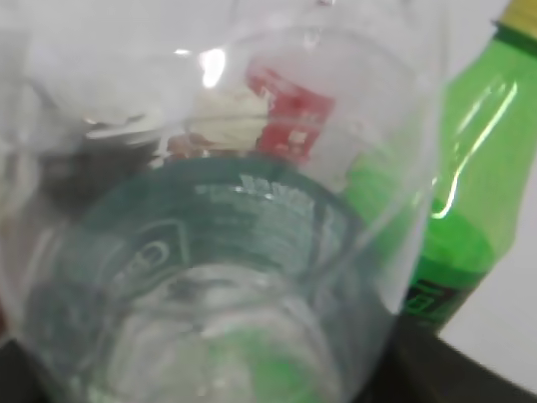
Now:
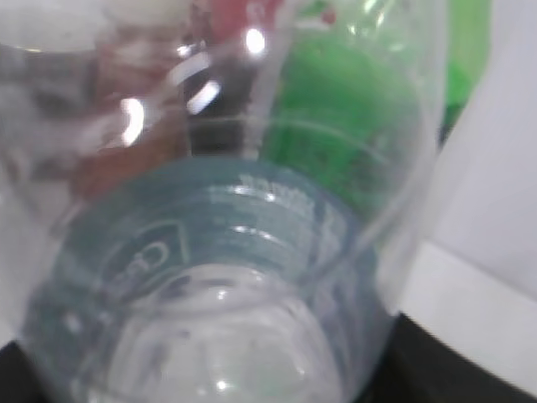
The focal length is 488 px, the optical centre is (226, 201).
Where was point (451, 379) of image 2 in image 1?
on the gripper
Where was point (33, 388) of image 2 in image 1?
on the gripper
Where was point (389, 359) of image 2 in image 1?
on the gripper
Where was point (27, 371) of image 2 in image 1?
on the gripper
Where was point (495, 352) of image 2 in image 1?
out of view
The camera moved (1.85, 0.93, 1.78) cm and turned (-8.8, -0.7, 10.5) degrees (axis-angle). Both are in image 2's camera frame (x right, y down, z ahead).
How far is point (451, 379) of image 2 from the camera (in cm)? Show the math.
Same point in image 1: it moves with the camera, so can't triangulate
Depth ≈ 7.3 cm
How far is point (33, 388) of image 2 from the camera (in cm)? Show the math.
Same point in image 1: it moves with the camera, so can't triangulate
Depth ≈ 7.2 cm
